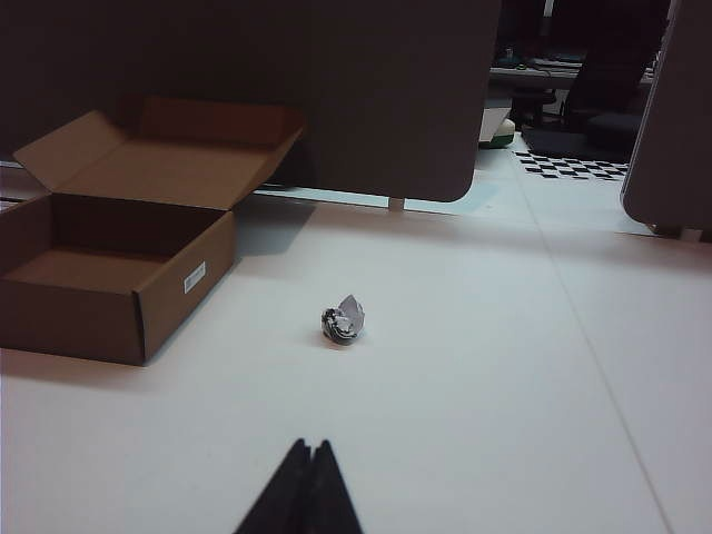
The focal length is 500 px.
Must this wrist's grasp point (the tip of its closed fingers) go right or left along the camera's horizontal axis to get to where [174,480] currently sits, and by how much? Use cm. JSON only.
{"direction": "left", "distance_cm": 10.0}

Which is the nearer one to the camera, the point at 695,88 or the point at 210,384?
the point at 210,384

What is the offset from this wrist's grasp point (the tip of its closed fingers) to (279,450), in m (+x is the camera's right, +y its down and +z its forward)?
(-0.043, 0.079, 0.222)

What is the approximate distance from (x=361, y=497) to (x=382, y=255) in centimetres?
33.6

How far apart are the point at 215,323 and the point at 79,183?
26.2 centimetres

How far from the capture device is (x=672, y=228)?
0.702 meters

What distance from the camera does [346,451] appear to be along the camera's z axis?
1.051 feet

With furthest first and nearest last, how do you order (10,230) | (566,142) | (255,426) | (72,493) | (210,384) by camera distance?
(566,142) > (10,230) > (210,384) > (255,426) > (72,493)

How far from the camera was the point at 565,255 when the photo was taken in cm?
62.4

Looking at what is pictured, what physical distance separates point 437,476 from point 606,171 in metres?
0.897

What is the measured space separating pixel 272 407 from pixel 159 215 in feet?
0.915

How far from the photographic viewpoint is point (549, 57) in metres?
3.569

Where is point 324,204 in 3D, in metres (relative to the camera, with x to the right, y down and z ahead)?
(-0.056, -0.090, 0.744)

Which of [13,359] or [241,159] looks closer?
[13,359]

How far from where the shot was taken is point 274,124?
67.8 centimetres

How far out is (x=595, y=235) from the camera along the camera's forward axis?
69.5 cm

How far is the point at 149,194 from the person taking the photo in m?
0.551

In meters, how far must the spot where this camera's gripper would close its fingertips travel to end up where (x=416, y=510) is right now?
0.217

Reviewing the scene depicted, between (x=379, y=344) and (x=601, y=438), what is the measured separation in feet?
0.579

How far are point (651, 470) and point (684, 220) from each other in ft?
1.567

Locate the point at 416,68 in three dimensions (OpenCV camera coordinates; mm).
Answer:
(69, -251, 645)

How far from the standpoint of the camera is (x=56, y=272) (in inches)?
19.78

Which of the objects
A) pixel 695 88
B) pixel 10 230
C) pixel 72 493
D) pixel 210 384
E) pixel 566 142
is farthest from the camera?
pixel 566 142

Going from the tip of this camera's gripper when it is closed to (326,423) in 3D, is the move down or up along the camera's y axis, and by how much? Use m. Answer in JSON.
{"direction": "down", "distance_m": 0.069}

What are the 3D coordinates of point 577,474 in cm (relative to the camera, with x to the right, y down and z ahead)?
(13.3, 12.9, 31.5)

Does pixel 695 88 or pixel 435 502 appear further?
pixel 695 88

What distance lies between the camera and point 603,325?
0.479m
